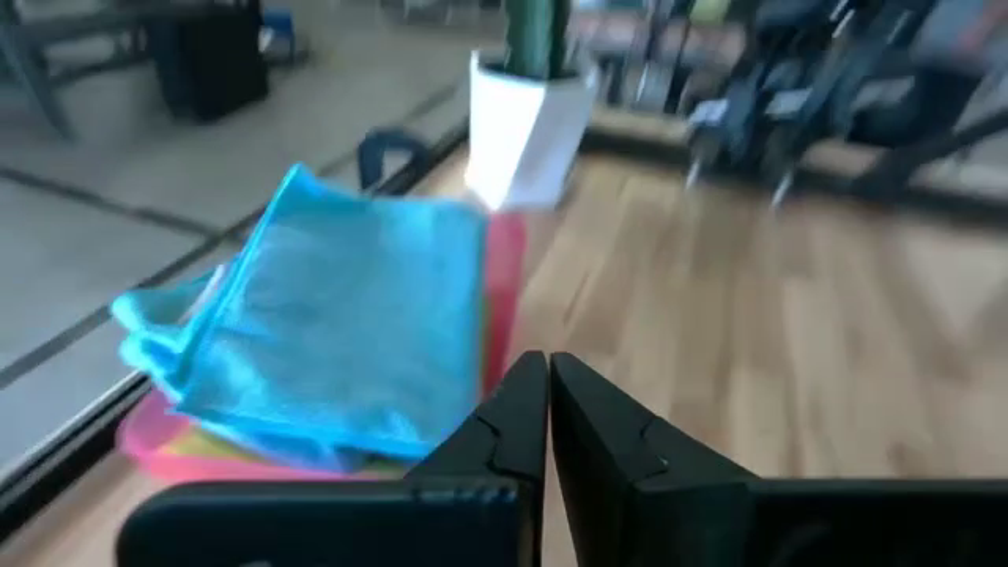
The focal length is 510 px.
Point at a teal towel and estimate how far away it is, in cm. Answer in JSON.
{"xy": [340, 322], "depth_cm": 27.3}
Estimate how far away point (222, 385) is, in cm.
24.3
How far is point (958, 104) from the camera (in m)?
0.434
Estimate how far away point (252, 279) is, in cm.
27.0
